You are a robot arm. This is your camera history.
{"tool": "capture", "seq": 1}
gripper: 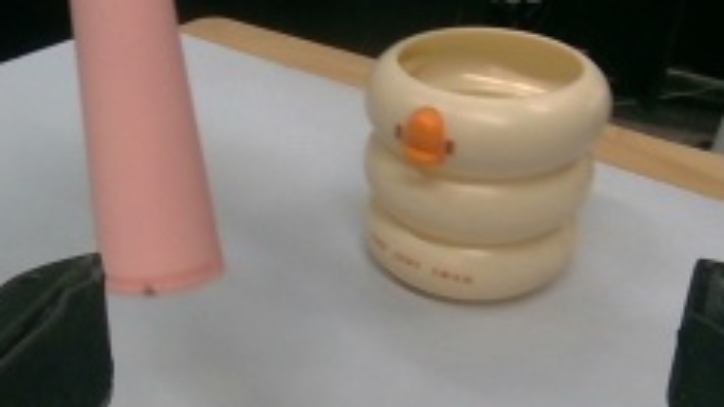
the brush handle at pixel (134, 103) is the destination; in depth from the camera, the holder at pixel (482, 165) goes closer
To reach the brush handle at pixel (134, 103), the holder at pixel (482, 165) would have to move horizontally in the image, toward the left.
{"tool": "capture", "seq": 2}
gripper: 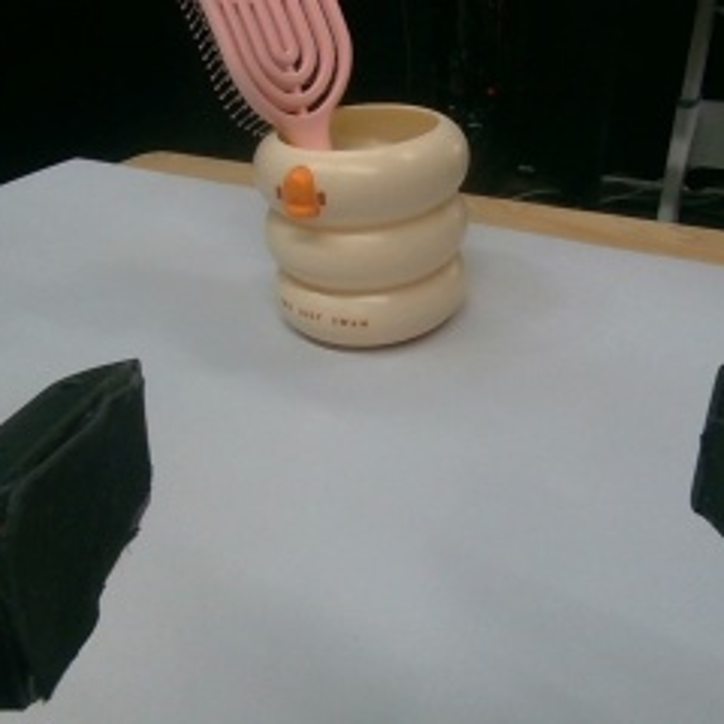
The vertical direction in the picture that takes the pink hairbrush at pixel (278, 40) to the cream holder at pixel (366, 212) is down.
